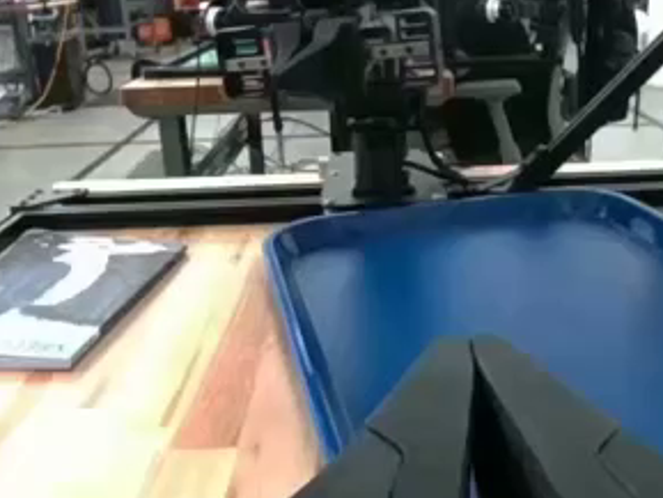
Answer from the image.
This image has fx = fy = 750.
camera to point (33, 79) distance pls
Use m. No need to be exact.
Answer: Somewhere near 5.05 m.
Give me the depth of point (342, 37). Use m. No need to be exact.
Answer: 0.55 m from the camera.
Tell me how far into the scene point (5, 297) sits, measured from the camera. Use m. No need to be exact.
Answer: It's 0.60 m away.
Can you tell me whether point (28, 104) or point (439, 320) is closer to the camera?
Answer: Point (439, 320) is nearer the lens.
